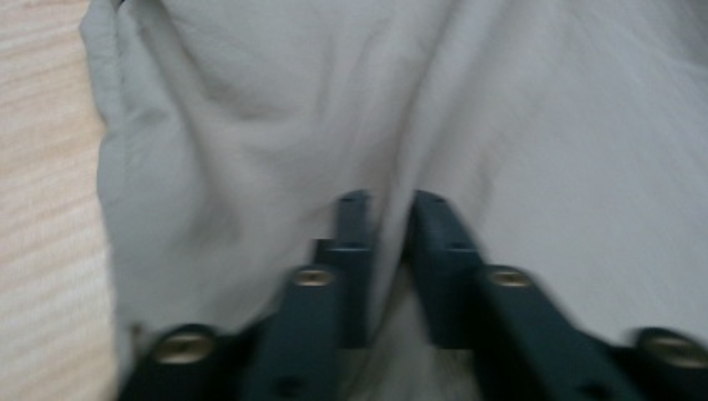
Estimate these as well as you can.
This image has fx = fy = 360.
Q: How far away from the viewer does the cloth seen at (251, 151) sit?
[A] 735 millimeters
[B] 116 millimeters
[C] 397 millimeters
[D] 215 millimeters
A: [B] 116 millimeters
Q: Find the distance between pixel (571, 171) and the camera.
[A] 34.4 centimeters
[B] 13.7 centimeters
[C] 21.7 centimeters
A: [B] 13.7 centimeters
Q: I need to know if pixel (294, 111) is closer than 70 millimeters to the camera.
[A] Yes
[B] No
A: [B] No
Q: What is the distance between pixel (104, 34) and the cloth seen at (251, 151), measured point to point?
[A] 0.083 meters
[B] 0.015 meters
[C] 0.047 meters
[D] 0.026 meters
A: [A] 0.083 meters
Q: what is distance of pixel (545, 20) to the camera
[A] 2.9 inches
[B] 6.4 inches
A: [B] 6.4 inches
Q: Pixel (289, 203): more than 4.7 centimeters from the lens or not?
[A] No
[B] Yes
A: [B] Yes
